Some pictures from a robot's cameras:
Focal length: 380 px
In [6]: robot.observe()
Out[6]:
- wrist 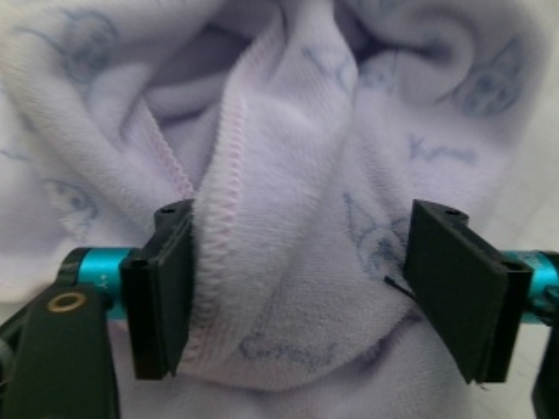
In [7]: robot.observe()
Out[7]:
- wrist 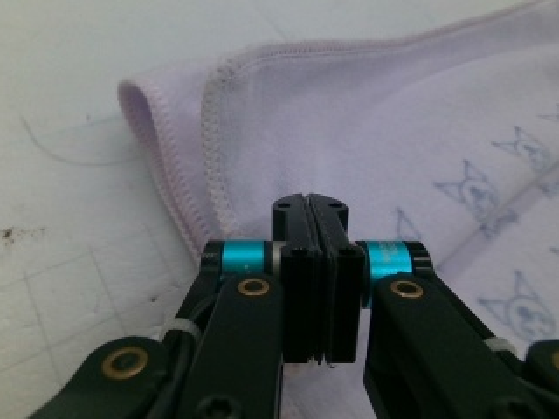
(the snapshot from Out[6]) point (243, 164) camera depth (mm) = 85
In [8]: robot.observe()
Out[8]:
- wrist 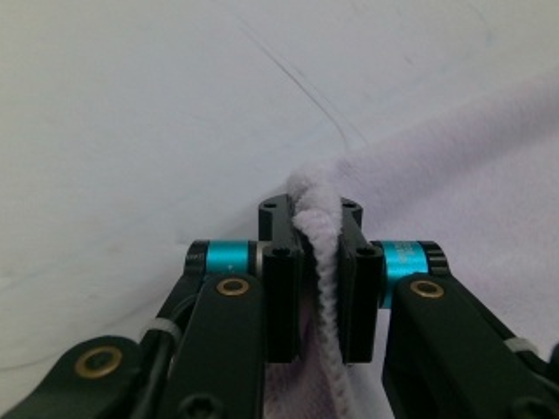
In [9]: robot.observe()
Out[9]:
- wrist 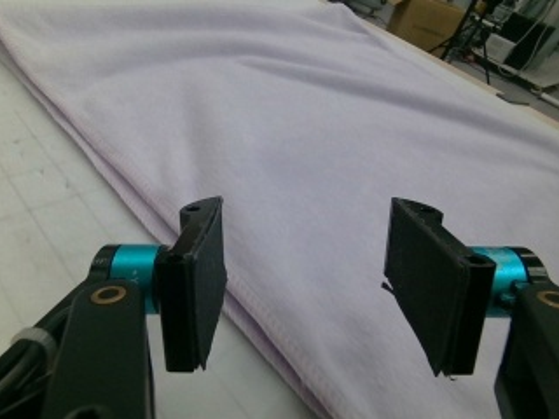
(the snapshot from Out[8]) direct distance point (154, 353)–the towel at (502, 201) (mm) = 136
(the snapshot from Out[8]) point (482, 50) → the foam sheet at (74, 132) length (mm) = 198
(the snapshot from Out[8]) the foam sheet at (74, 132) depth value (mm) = 131
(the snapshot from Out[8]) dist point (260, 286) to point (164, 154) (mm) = 79
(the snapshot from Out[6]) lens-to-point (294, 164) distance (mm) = 86
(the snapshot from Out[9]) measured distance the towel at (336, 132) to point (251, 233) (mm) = 120
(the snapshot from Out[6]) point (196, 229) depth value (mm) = 83
